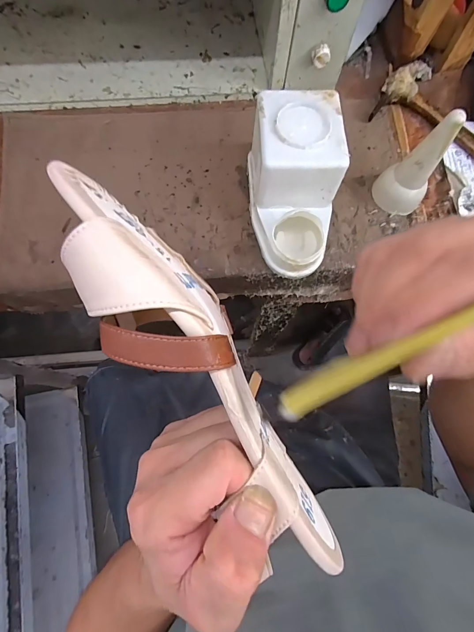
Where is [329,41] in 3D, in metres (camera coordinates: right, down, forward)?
(0.130, -0.387, 0.469)

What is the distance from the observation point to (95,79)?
52.8cm

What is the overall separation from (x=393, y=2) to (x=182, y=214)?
1.639 ft

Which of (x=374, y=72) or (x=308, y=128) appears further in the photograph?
(x=374, y=72)

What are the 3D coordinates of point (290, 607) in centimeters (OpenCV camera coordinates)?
(3.9, 21.3, 24.3)

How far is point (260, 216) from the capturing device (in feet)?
1.448

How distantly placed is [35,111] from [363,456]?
0.723m

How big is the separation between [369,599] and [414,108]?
25.06 inches

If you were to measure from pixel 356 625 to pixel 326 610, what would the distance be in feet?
0.073

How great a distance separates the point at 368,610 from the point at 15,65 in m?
0.806

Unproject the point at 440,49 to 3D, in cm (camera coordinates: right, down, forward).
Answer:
(33.2, -43.5, 54.4)

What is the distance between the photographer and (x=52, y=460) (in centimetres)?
83.1

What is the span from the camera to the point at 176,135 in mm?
513

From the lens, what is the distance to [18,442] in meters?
0.612

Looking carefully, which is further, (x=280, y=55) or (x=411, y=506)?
(x=280, y=55)

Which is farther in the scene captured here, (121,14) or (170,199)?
(121,14)

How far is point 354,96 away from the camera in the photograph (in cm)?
55.2

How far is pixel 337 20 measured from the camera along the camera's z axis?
17.47 inches

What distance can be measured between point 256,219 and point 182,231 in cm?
10.6

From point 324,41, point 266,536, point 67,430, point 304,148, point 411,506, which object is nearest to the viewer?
point 266,536

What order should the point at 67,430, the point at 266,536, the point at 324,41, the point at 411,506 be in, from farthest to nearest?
the point at 67,430
the point at 324,41
the point at 411,506
the point at 266,536

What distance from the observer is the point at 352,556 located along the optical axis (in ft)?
0.891

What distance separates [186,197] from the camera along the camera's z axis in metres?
0.485
